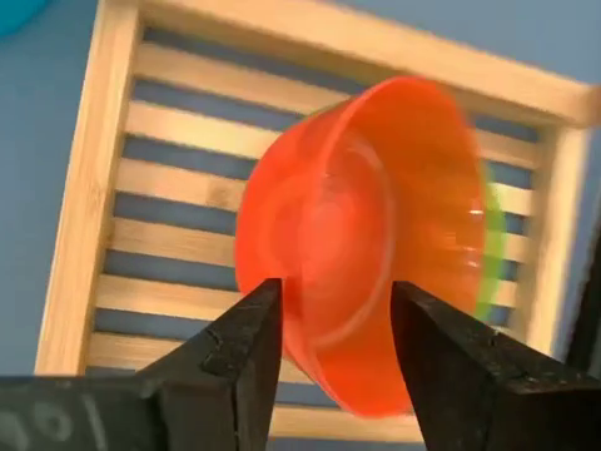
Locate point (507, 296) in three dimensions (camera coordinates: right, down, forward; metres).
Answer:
(0.116, 0.040, 0.225)

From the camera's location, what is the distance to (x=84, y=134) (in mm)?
157

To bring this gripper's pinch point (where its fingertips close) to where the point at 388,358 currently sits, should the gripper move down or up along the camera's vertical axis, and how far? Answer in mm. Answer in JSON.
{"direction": "down", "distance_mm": 30}

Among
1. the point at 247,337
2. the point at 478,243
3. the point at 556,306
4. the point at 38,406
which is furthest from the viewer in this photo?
the point at 556,306

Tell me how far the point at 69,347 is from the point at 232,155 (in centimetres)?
10.5

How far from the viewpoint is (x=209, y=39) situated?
177mm

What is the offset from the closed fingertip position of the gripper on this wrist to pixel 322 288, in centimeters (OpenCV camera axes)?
(-0.1, 0.7, 5.7)

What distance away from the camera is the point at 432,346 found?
0.084 m

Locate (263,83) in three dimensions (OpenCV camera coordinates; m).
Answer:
(-0.017, -0.066, 0.187)

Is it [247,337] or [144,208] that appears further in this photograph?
[144,208]

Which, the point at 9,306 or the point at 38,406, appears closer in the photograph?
the point at 38,406

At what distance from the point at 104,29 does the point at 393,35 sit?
0.392 feet

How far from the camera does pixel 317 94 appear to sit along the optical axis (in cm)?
19.4

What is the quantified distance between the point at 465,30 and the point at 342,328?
0.182 m

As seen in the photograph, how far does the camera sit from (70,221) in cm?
15.6

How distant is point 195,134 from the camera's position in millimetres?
182

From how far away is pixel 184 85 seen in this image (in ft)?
0.590

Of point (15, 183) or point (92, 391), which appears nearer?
point (92, 391)

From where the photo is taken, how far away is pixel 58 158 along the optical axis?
0.578 feet

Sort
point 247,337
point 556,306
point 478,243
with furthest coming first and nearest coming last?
point 556,306 > point 478,243 > point 247,337

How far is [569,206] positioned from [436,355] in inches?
7.34

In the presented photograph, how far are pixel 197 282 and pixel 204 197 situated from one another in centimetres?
4.0

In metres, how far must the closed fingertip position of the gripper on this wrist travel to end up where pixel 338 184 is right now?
0.070

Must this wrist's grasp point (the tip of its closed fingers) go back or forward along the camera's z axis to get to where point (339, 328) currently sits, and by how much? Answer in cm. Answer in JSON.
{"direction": "forward", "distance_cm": 5.7}

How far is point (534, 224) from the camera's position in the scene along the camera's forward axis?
0.736 ft

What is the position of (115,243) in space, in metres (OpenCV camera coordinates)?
(-0.081, 0.008, 0.176)

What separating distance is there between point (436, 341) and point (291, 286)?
0.136 feet
